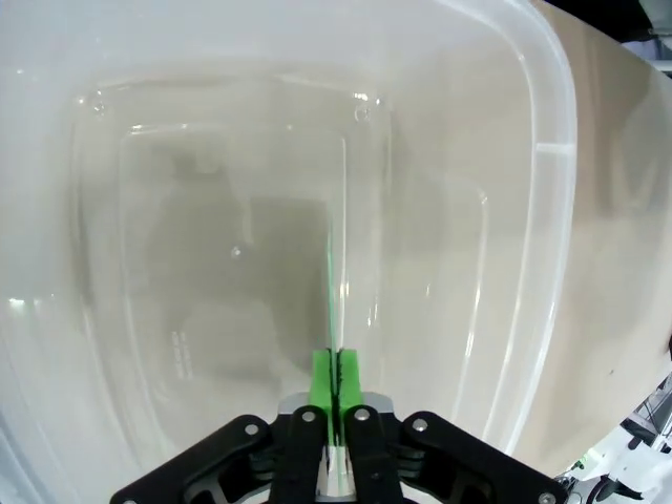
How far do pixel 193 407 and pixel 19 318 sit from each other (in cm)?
11.1

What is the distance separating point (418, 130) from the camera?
0.203 meters

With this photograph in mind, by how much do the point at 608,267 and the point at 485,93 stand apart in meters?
0.248

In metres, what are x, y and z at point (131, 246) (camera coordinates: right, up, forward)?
(-0.098, 0.005, 0.162)

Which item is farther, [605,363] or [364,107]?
[605,363]

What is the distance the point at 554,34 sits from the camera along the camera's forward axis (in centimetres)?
22.6

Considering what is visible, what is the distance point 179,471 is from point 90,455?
0.546ft

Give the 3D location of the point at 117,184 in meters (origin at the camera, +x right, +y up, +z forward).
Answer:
(-0.101, 0.033, 0.152)

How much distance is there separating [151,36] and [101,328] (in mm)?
144

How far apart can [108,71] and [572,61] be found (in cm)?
32.4

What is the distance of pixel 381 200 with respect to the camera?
204 mm

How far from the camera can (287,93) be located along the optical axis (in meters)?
0.171

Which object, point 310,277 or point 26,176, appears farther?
point 310,277

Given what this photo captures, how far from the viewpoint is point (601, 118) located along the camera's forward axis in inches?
10.51

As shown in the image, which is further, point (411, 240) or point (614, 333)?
point (614, 333)

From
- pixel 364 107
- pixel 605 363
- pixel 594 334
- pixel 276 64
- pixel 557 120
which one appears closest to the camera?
pixel 557 120

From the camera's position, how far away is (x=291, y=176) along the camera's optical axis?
0.183 meters

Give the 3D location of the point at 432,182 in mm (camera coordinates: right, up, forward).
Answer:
(56, 43, 215)

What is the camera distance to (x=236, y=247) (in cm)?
18.2

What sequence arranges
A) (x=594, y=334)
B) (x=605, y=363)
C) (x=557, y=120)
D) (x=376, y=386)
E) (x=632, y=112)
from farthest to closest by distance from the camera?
(x=605, y=363) → (x=594, y=334) → (x=632, y=112) → (x=376, y=386) → (x=557, y=120)

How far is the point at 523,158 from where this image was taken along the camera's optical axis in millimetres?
240

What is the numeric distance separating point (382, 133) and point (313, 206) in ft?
0.178

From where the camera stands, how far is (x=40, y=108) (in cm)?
12.7
